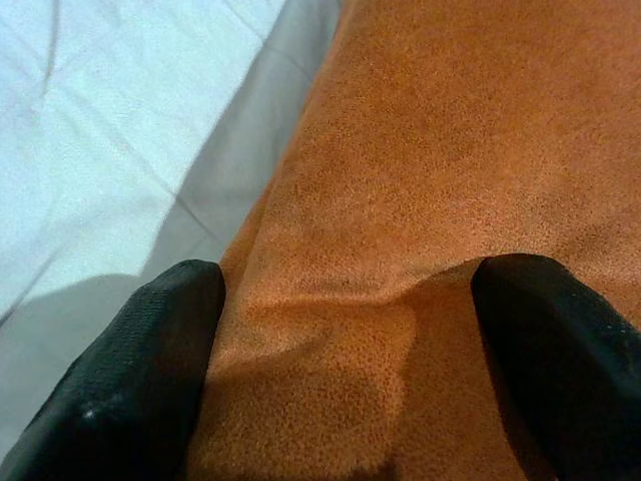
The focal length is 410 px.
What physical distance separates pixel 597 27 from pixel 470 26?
0.038m

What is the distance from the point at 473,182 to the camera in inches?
3.93

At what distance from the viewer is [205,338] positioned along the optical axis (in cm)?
8.4

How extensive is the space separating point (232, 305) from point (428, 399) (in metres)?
0.046

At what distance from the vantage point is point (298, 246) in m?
0.093

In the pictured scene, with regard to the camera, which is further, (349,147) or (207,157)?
(207,157)

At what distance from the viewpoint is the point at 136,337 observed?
6.3 cm

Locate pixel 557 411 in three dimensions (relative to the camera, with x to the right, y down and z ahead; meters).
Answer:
(0.039, 0.029, 0.068)

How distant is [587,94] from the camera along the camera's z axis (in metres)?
0.110

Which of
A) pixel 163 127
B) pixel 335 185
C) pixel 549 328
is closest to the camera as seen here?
pixel 549 328

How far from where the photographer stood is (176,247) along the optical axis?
14.9 cm

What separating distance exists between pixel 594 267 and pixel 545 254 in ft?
0.039

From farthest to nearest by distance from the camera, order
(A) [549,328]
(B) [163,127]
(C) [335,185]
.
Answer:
(B) [163,127] > (C) [335,185] > (A) [549,328]

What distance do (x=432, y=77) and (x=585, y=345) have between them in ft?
0.254

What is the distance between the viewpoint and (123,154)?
0.150 m

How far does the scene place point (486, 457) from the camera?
0.073 metres

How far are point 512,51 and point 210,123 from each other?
11.8 centimetres

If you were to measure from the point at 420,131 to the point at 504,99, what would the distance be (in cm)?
2.6

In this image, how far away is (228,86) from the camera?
0.182m

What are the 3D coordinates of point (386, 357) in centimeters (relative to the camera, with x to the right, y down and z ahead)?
(1.2, 2.4, 8.2)

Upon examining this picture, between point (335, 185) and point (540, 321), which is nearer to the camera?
point (540, 321)

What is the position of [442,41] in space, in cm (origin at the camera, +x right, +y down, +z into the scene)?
(3.3, -5.6, 11.4)

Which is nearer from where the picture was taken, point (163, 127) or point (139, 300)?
point (139, 300)
